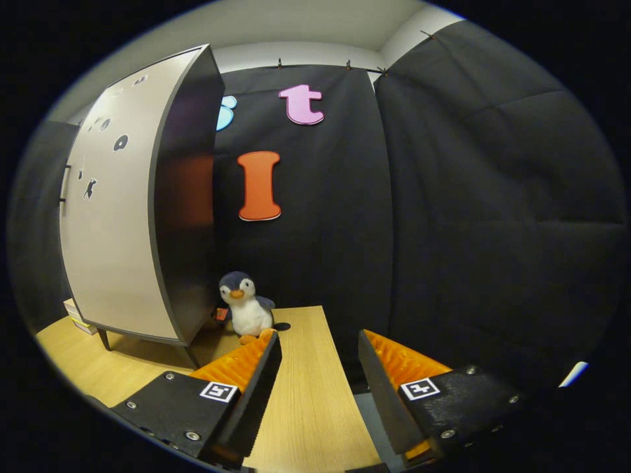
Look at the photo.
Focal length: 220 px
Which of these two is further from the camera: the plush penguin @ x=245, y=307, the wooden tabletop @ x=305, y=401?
Looks like the plush penguin.

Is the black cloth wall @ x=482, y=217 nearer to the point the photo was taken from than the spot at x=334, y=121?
yes

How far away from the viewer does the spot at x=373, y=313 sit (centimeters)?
Somewhere near 87.3 cm.

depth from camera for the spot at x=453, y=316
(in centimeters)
It's 62.0 cm away.

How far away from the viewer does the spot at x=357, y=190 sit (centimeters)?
84.8 cm or so.

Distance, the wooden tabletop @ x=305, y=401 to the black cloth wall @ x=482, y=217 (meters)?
~0.741 m

